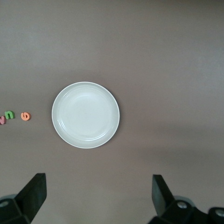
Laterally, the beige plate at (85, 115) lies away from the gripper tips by 66mm left.
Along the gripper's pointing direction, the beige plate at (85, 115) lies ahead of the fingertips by 388mm.
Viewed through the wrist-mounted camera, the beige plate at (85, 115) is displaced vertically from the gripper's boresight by 7mm up.
